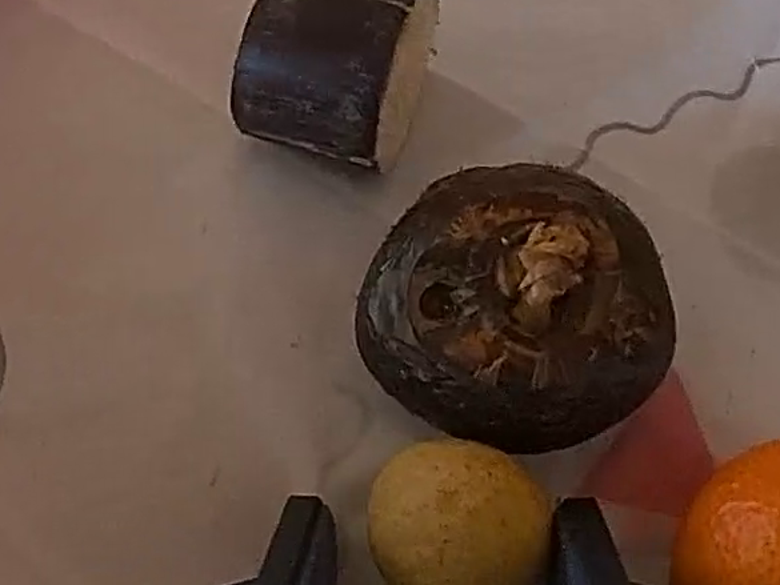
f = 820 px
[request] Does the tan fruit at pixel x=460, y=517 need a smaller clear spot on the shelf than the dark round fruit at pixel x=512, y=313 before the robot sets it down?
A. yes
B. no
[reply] A.
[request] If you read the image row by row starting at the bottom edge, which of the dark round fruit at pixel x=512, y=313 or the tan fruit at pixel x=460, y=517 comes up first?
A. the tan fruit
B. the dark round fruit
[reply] A.
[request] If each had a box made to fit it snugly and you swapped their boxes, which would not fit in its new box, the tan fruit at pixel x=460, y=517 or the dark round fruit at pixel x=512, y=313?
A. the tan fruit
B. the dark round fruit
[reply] B.
